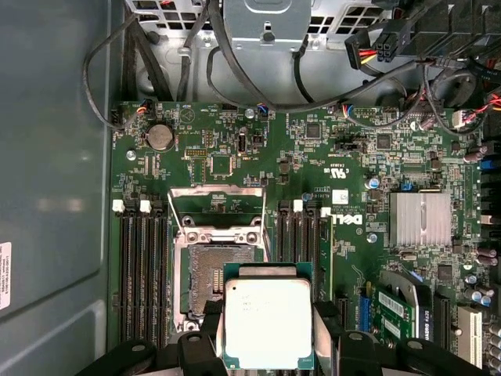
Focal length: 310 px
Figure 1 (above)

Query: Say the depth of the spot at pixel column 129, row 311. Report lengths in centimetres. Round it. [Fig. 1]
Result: approx. 24 centimeters
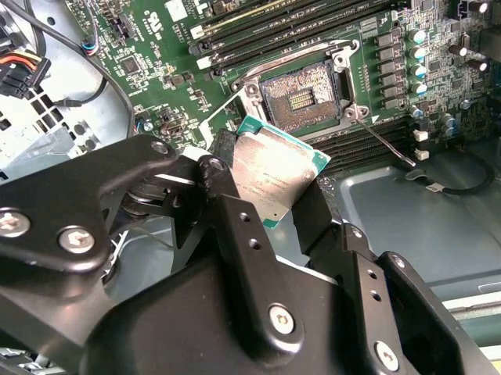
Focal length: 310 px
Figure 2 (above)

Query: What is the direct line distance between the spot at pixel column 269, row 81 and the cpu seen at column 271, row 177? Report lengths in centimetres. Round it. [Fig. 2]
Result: approx. 13 centimeters
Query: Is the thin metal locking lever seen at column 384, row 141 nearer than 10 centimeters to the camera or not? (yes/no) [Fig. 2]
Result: no
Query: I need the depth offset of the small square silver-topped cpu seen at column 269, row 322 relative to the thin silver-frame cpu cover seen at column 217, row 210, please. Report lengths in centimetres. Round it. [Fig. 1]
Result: approx. -11 centimeters
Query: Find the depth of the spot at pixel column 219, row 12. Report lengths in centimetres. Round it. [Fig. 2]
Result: approx. 22 centimeters
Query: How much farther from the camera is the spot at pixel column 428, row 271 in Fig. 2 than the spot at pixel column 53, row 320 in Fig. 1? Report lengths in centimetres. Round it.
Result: 3 centimeters
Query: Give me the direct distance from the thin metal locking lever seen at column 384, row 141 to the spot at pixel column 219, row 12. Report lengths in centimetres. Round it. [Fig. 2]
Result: approx. 16 centimeters
